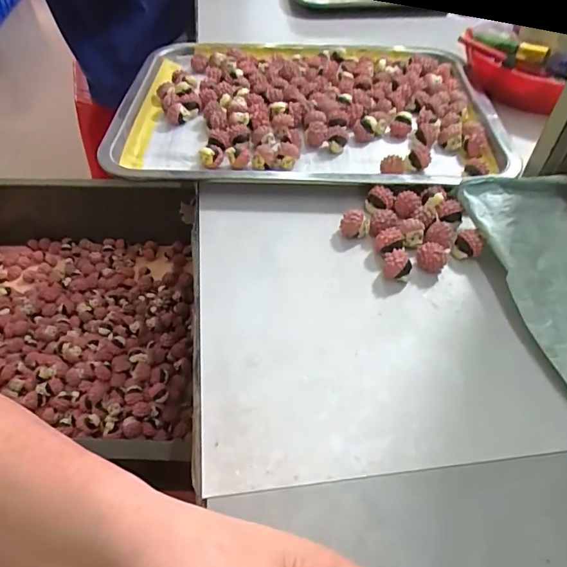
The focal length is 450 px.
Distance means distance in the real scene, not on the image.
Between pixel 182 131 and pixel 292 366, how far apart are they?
0.28 metres

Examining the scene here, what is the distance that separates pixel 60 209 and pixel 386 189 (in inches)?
25.30

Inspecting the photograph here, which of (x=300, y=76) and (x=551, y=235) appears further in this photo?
(x=300, y=76)

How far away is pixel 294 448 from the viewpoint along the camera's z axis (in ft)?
0.77

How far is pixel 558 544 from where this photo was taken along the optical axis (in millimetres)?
204

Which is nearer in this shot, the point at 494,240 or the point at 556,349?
the point at 556,349

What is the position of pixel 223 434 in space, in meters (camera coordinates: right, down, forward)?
(-0.032, 0.080, 0.238)

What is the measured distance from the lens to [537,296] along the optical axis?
0.921 ft

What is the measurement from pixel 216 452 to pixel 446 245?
0.686ft

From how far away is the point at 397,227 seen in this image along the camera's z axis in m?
0.33

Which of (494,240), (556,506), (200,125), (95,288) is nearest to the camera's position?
(556,506)

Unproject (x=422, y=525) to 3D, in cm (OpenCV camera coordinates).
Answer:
(6.6, 11.5, 21.4)

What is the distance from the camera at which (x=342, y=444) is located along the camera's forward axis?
0.773ft

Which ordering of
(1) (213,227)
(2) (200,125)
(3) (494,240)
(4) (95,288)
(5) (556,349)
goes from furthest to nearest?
(4) (95,288), (2) (200,125), (1) (213,227), (3) (494,240), (5) (556,349)

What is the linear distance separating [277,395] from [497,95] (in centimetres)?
35.7

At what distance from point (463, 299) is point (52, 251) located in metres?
0.69

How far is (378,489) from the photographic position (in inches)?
8.84

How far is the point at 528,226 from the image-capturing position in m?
0.32

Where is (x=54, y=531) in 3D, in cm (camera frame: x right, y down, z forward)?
(-9.2, 10.0, 18.2)

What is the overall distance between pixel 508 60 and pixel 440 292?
10.35 inches

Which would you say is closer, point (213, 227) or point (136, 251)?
point (213, 227)

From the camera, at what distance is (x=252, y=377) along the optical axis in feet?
0.86

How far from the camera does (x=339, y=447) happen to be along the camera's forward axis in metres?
0.23
